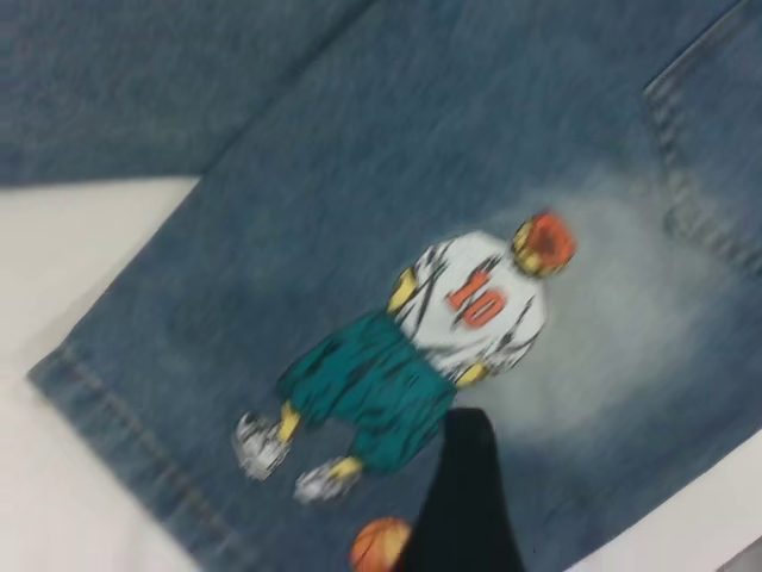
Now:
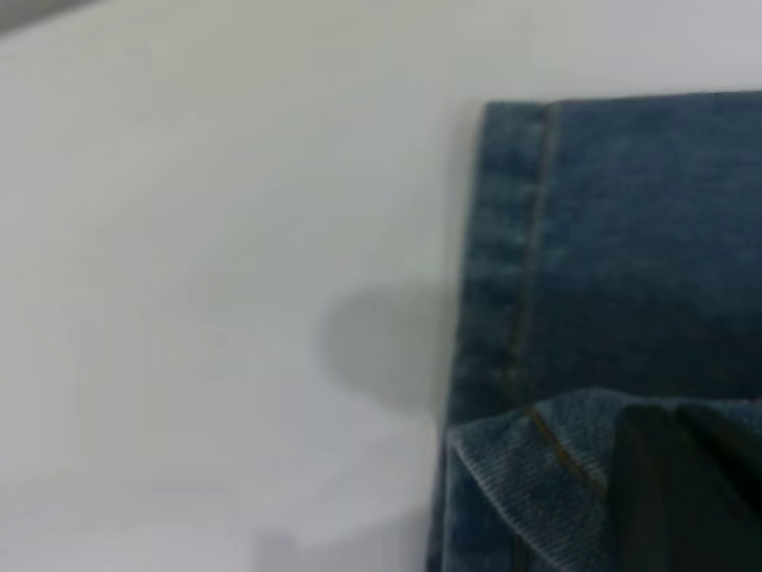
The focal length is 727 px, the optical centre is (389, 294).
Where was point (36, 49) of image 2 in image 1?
out of view
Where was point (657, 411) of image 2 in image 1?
on the gripper
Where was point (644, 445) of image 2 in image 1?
on the gripper
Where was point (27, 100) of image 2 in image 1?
out of view
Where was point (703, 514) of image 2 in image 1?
on the gripper
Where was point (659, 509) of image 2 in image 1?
on the gripper
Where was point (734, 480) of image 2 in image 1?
on the gripper
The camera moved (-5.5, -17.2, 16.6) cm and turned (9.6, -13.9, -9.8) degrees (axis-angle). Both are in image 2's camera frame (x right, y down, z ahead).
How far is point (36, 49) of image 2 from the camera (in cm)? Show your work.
Same point in image 1: out of view, so can't triangulate
Depth by eye ≈ 34.8 cm
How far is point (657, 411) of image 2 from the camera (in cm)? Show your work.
Same point in image 1: it moves with the camera, so can't triangulate
Depth by eye ≈ 12.1 cm
